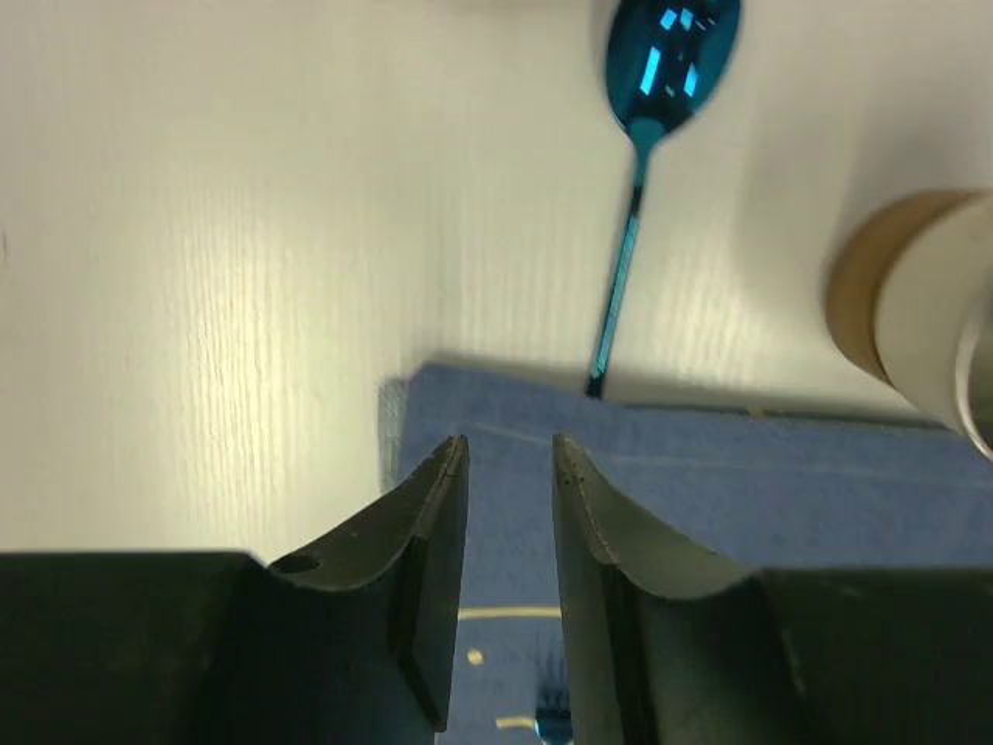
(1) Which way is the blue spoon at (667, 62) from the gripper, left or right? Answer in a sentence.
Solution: With the gripper as reference, the blue spoon at (667, 62) sits to the right.
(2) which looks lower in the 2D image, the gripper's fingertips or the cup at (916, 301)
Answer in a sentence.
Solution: In the 2D image, the gripper's fingertips appear lower than the cup at (916, 301).
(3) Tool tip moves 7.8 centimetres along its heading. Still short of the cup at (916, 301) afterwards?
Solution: No.
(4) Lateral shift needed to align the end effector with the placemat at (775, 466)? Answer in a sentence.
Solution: In the left-right direction, the placemat at (775, 466) is displaced from the claw by 11 centimetres right.
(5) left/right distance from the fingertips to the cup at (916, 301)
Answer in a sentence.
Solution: The lateral move that lines the hand up with the cup at (916, 301) is 11 centimetres right.
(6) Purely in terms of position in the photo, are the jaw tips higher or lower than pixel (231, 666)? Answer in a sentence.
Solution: In the photo, the jaw tips appear higher than pixel (231, 666).
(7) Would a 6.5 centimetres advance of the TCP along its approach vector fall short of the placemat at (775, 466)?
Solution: No.
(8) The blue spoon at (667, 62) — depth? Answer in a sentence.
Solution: The blue spoon at (667, 62) lies at roughly 18 centimetres from the camera.
